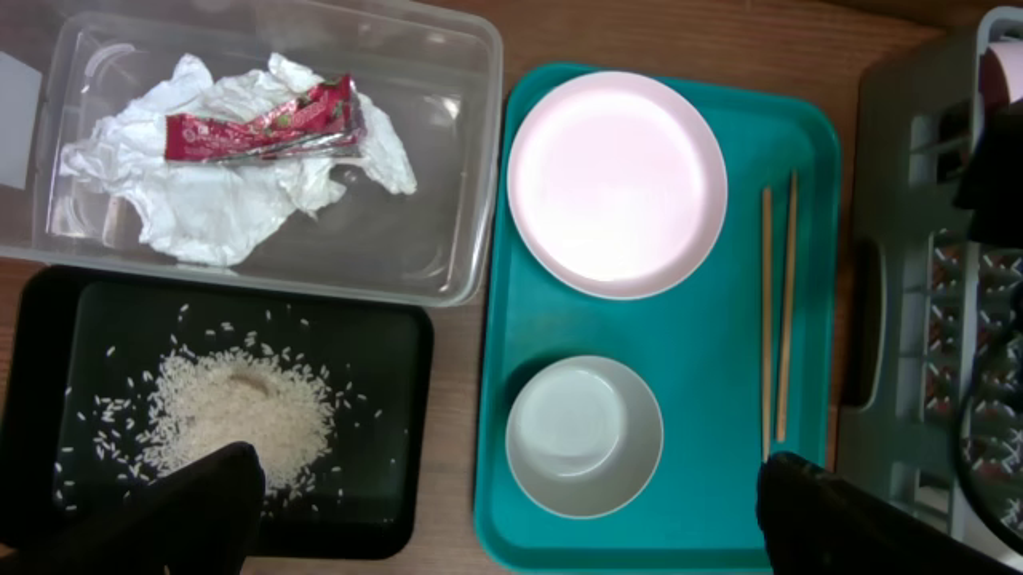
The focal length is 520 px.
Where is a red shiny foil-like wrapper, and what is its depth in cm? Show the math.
Location: (314, 126)
Edge pixels: (165, 157), (360, 112)
Apparent size = √((360 − 165)² + (157 − 112)²) = 200 px
Physical size ≈ 13.3 cm
Depth = focal length × physical size ÷ apparent size = 520 × 13.3 ÷ 200 = 34.6 cm
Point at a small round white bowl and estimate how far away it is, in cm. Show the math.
Location: (584, 438)
Edge pixels: (585, 356), (585, 518)
Apparent size = 518 − 356 = 162 px
Physical size ≈ 12.3 cm
Depth = focal length × physical size ÷ apparent size = 520 × 12.3 ÷ 162 = 39.5 cm
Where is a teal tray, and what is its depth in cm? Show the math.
Location: (683, 334)
Edge pixels: (488, 313), (831, 332)
Apparent size = √((831 − 488)² + (332 − 313)²) = 344 px
Physical size ≈ 30.5 cm
Depth = focal length × physical size ÷ apparent size = 520 × 30.5 ÷ 344 = 46.1 cm
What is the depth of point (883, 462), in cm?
42.6
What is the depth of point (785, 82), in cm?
47.5
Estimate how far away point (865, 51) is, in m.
0.49
